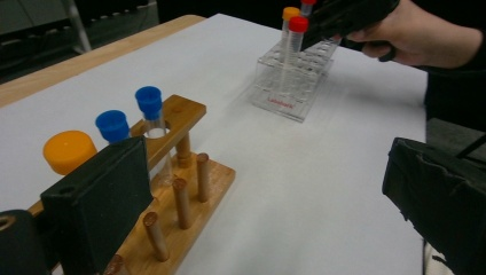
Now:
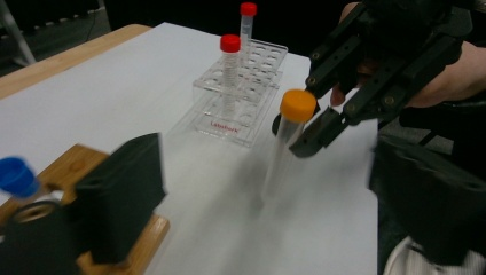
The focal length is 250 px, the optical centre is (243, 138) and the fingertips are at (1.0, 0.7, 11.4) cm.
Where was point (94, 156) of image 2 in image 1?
[189, 104]
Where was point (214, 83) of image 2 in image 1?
[276, 61]
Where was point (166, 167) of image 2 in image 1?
[228, 132]
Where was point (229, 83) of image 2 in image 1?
[290, 62]
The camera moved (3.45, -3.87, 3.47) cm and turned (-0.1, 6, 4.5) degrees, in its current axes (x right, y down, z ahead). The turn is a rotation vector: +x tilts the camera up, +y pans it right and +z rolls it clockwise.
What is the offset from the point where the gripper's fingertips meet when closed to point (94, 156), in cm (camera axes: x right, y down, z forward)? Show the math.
Match in image 1: (189, 104)
Lens distortion: small
With the camera's turn undone = (189, 104) rotated by (0.1, -6, -4.5) degrees = (158, 108)
Parallax in x = 158 - 94 = 64 px
Pixels from centre = 158 - 243 = -85 px
Depth = (focal length × move right - pixels from centre × move ahead) / parallax = (250 × 3.45 - (-85) × 3.47) / 64 = (862.5 - (-294.95)) / 64 = 1157.45 / 64 = 18.1 cm
Right of the camera = (x - centre x) × depth / focal length = (94 - 243) × 18.1 / 250 = -10.8 cm
Down from the camera = (y - centre y) × depth / focal length = (156 - 138) × 18.1 / 250 = 1.3 cm
Offset = (right, down, depth) - fingertips = (-10.8, 1.3, 18.1) - (1.0, 0.7, 11.4) = (-11.8, 0.6, 6.7) cm
Is that point where the fingertips would close? no
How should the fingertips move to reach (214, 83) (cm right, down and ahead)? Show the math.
Match in image 1: (276, 61)
Lens distortion: small
With the camera's turn undone = (276, 61) rotated by (0.1, -6, -4.5) degrees = (244, 60)
Parallax in x = 244 - 214 = 30 px
Pixels from centre = 244 - 243 = 1 px
Depth = (focal length × move right - pixels from centre × move ahead) / parallax = (250 × 3.45 - 1 × 3.47) / 30 = (862.5 - 3.47) / 30 = 859.03 / 30 = 28.6 cm
Right of the camera = (x - centre x) × depth / focal length = (214 - 243) × 28.6 / 250 = -3.3 cm
Down from the camera = (y - centre y) × depth / focal length = (83 - 138) × 28.6 / 250 = -6.3 cm
Offset = (right, down, depth) - fingertips = (-3.3, -6.3, 28.6) - (1.0, 0.7, 11.4) = (-4.3, -7.0, 17.2) cm
Is that point where the fingertips would close? no
